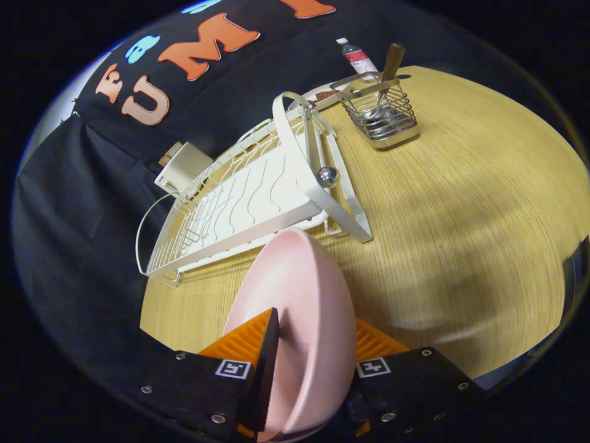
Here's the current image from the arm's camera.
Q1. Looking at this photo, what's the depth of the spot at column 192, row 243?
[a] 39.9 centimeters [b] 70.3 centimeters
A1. a

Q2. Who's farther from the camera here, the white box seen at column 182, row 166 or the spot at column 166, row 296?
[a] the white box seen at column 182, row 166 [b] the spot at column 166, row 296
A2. a

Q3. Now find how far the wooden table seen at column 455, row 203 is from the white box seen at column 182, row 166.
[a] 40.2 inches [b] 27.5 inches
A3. b

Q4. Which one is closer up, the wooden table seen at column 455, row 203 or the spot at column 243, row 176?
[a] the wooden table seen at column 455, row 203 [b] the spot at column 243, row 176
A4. a

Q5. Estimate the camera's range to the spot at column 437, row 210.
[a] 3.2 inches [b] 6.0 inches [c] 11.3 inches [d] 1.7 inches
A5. b

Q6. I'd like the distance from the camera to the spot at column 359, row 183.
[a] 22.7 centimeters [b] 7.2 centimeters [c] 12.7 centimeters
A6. a

